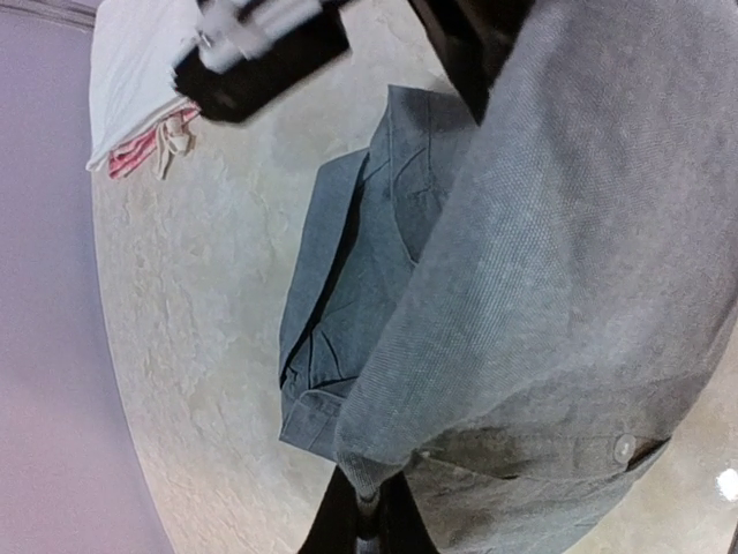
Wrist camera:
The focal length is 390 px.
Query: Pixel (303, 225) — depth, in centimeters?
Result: Looks like 28.6 centimeters.
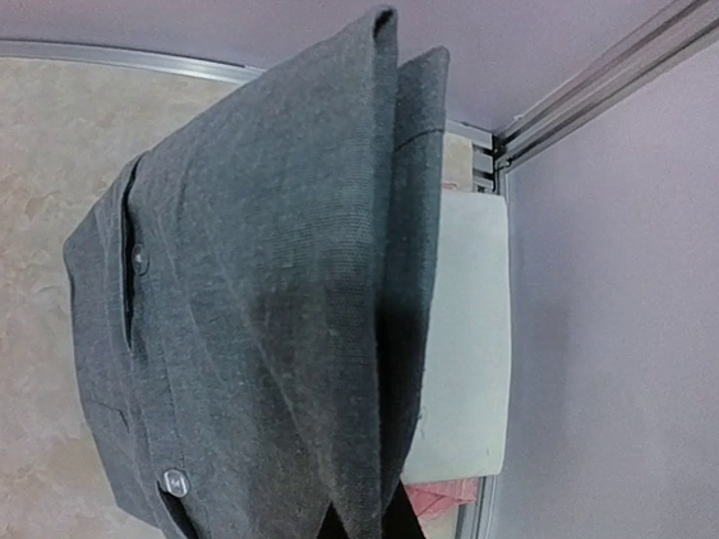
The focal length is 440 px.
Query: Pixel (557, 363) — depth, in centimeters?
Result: Looks like 36.3 centimeters.
